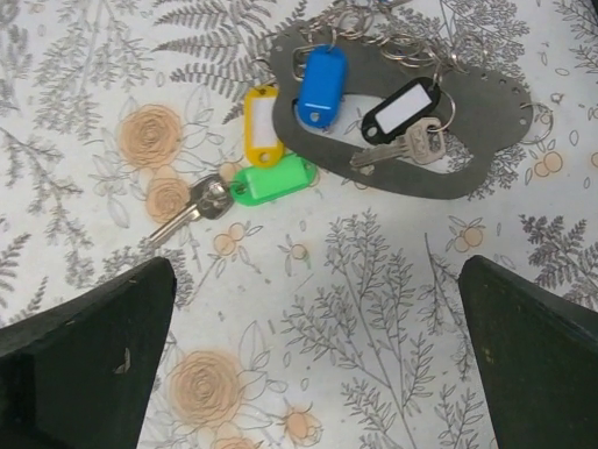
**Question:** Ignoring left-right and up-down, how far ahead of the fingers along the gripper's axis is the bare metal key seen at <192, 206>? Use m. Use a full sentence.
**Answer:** Ignoring sideways offset, the bare metal key seen at <192, 206> is ahead of the fingertips along the approach axis by 0.101 m.

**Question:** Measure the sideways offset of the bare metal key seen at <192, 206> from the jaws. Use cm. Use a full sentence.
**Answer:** The left-right offset of the bare metal key seen at <192, 206> with respect to the end effector is 7.1 cm to the left.

